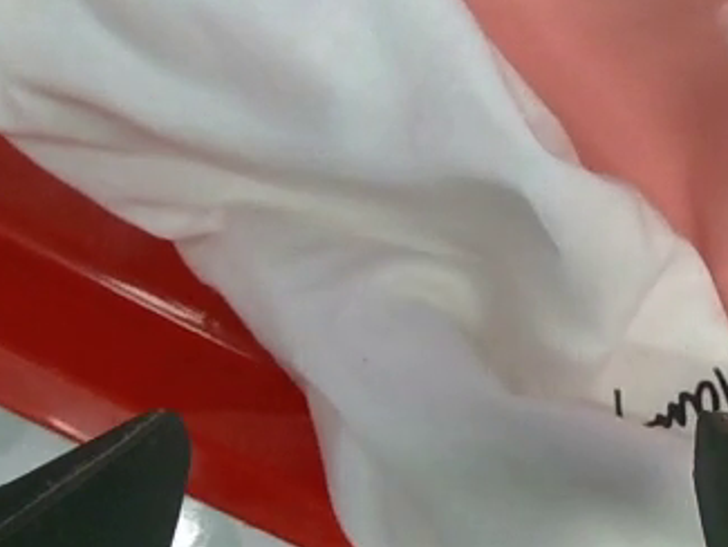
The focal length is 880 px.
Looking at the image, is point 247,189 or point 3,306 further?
point 3,306

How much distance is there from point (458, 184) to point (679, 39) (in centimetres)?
7.5

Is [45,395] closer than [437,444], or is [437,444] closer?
[437,444]

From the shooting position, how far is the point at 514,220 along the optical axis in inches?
6.26

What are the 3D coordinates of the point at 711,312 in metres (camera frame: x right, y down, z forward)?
(0.072, 0.008, 0.172)

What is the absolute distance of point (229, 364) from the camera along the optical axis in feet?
0.868

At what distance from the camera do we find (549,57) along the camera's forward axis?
0.669 ft

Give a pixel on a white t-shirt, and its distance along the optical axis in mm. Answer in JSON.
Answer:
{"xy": [314, 256], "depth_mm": 180}

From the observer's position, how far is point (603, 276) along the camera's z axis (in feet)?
0.526

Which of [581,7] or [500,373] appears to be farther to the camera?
[581,7]

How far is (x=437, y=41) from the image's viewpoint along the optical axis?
0.509 ft

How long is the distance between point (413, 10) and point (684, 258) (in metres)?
0.074

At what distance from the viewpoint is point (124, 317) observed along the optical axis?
0.256 m

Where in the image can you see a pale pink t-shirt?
[717, 32]

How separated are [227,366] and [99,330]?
0.129 feet

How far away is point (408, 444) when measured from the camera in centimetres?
17.1

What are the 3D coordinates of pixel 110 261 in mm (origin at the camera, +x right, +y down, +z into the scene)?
(-74, -4, 273)

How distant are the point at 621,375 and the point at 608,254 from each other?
2.5cm

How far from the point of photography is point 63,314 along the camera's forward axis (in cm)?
23.5
